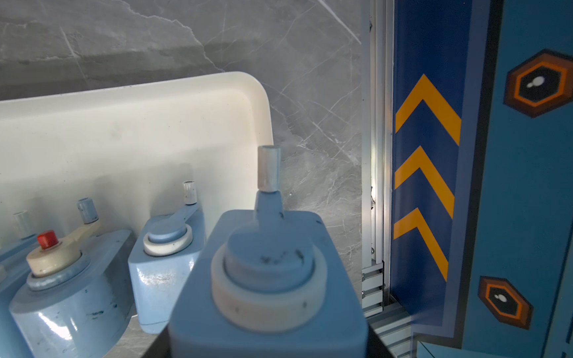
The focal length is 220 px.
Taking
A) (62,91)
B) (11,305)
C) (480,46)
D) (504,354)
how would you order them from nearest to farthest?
(11,305)
(62,91)
(480,46)
(504,354)

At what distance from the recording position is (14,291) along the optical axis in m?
0.139

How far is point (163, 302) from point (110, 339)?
0.046 metres

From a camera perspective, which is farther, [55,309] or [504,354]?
[504,354]

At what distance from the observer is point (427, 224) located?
1.060ft

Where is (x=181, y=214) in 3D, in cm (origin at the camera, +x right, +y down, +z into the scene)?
(-9.4, 2.9, 18.9)

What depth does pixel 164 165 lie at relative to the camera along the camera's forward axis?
8.27 inches

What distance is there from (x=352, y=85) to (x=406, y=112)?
0.110m

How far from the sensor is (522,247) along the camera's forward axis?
0.229 m

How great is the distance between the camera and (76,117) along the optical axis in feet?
0.588

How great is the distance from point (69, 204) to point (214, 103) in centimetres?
16.2

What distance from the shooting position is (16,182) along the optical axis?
6.88 inches

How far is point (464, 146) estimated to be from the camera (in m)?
0.259

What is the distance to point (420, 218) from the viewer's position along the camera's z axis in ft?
1.089

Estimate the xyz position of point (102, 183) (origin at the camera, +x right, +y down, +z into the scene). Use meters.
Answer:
(-0.175, 0.004, 0.196)

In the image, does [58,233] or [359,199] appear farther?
[359,199]

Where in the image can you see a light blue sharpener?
(269,291)

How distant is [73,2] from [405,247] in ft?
1.566
